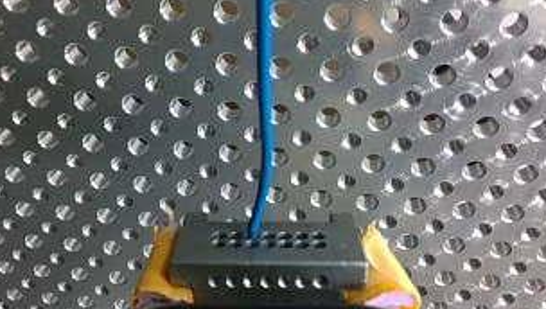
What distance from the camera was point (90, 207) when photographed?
0.253 metres

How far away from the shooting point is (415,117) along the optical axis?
21.2 cm

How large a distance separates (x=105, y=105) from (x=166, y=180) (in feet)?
0.139

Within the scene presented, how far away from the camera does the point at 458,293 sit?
10.32 inches

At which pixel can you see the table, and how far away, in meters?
(11,119), 0.231 meters

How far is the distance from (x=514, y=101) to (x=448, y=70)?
0.094ft

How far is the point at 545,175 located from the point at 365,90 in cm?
8.2

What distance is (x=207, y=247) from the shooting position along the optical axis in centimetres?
12.1

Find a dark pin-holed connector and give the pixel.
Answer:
(270, 259)

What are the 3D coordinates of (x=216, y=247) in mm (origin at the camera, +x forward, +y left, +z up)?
(121, 13, -21)

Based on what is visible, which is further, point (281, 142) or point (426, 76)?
point (281, 142)

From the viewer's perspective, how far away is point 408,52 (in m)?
0.200

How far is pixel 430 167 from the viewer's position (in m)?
0.226

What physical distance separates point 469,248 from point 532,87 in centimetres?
7.9

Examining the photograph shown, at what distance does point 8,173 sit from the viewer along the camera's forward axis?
248 mm

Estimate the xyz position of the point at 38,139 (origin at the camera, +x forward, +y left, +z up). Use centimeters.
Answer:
(23.5, 10.3, 0.7)

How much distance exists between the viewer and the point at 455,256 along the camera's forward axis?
0.247m

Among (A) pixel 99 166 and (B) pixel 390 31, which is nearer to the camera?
(B) pixel 390 31
